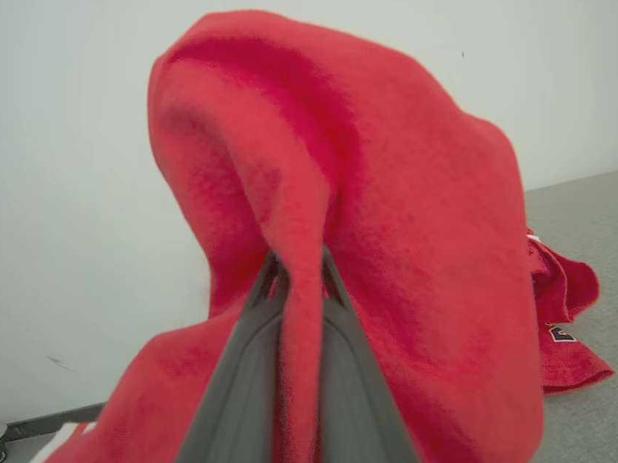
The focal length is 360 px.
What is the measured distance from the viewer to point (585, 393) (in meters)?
0.279

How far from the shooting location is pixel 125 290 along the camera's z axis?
0.637 metres

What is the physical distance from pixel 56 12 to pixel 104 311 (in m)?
0.483

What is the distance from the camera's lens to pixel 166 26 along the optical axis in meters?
0.503

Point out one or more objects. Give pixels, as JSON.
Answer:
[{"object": "red cloth", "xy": [397, 198]}]

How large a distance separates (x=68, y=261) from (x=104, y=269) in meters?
0.060

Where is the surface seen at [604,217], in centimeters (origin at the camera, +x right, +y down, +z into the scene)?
(39.3, -1.8, 51.3)

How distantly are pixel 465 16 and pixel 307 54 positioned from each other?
1.948 feet

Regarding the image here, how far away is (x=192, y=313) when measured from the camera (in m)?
0.680

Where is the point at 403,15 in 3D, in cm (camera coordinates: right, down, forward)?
(13.7, -31.7, 55.2)

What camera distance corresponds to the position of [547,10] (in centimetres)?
58.7

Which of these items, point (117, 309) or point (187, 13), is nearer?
point (187, 13)

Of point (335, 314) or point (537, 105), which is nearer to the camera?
point (335, 314)

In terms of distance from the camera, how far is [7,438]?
0.679 m

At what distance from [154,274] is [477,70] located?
25.08 inches

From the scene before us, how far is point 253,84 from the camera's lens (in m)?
0.103

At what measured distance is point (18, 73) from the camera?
485 millimetres
